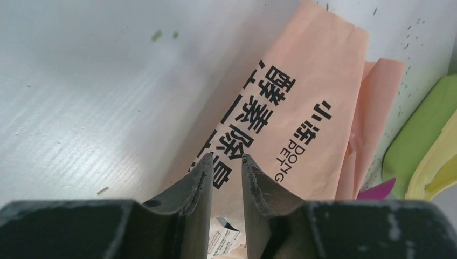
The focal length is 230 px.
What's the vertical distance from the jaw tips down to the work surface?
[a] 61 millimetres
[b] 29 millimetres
a
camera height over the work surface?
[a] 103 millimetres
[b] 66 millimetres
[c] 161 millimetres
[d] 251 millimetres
c
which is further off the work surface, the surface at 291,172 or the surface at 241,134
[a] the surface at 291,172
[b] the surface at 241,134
a
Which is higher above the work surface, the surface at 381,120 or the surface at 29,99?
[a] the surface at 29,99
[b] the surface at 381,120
b
